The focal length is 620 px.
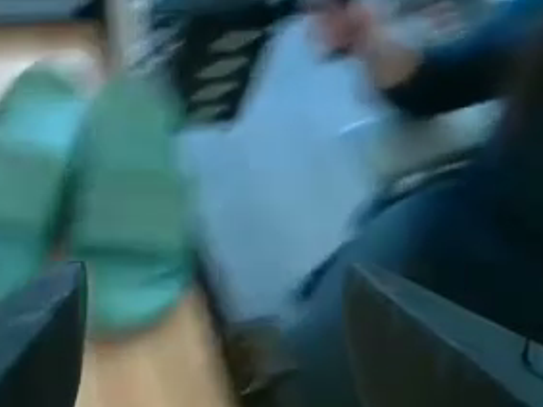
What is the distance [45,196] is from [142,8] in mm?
285

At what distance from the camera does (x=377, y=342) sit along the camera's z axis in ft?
0.326

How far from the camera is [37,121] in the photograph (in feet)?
1.689

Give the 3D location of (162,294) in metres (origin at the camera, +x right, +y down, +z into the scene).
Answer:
(-0.087, 0.072, 0.487)

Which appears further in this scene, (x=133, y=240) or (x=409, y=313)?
(x=133, y=240)

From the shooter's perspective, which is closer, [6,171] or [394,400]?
[394,400]

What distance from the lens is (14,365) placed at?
66 millimetres

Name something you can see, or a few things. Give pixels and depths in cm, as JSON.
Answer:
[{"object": "green slides", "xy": [81, 206], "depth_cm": 47.7}]

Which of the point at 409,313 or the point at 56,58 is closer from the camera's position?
the point at 409,313

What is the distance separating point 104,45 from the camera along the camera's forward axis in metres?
0.676

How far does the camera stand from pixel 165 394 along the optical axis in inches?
18.34

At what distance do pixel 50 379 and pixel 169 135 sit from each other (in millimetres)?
490

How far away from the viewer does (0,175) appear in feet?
1.513

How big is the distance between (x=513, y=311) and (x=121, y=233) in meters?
0.357

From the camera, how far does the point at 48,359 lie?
0.078 metres

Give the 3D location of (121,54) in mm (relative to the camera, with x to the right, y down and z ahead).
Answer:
(-160, -159, 643)

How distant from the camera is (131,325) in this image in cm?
46.6

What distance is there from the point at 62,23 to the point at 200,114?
0.232m
